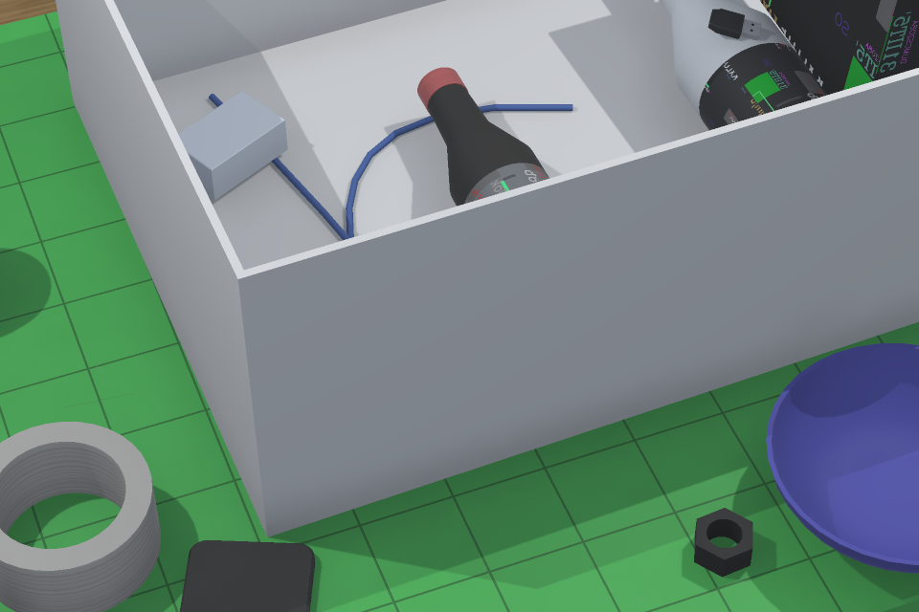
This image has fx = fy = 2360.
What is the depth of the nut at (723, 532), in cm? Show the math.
True size ≈ 4.0 cm
Edge pixels: (723, 508), (723, 576)
Size in the image = 576 − 508 = 68 px
Depth = focal length × true size ÷ size in the image = 2360 × 4.0 ÷ 68 = 138.8 cm
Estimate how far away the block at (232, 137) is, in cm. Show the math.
True size ≈ 4.9 cm
Edge pixels: (214, 110), (255, 171)
Size in the image = √((255 − 214)² + (171 − 110)²) = 73 px
Depth = focal length × true size ÷ size in the image = 2360 × 4.9 ÷ 73 = 158.4 cm
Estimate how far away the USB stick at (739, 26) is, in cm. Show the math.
True size ≈ 3.3 cm
Edge pixels: (710, 18), (759, 32)
Size in the image = √((759 − 710)² + (32 − 18)²) = 51 px
Depth = focal length × true size ÷ size in the image = 2360 × 3.3 ÷ 51 = 152.7 cm
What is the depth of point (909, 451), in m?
1.397
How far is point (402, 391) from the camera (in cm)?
131.7
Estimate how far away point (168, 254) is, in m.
1.401
